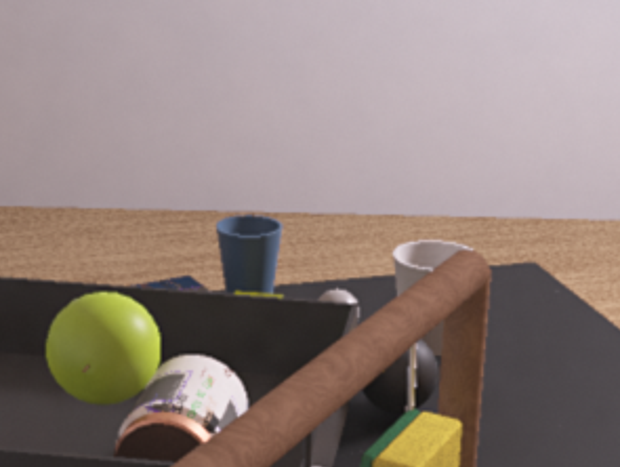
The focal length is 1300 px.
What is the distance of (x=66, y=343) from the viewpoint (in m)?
0.942

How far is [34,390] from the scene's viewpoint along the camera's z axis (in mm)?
1105

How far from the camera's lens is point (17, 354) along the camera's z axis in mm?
1172

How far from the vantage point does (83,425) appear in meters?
1.045

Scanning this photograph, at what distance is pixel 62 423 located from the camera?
3.439 feet

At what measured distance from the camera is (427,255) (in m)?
1.225

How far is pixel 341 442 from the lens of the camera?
1032 millimetres

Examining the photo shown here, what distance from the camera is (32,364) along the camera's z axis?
3.778ft

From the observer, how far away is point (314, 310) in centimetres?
111.5

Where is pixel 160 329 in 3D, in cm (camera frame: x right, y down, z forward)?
(-13.1, 8.4, 114.3)

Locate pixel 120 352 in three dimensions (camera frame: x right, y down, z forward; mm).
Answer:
(-136, 86, 939)

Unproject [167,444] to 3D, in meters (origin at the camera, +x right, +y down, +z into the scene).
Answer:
(-0.099, 0.146, 0.900)
